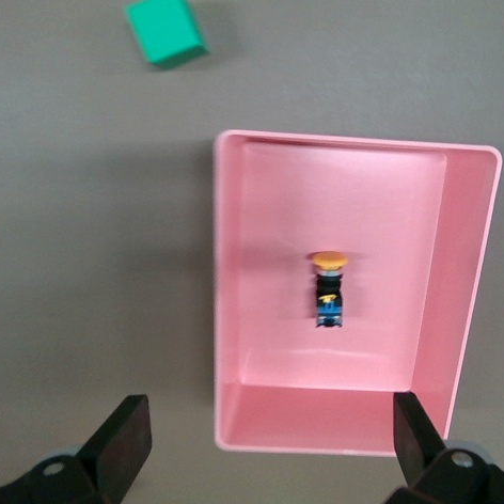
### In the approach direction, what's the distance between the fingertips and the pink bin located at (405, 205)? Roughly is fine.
30 cm

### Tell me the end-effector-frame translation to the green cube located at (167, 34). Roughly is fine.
left by 10 cm, up by 23 cm, forward by 23 cm

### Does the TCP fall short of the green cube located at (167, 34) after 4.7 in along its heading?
yes

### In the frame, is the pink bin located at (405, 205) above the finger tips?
yes

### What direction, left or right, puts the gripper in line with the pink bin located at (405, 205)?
right

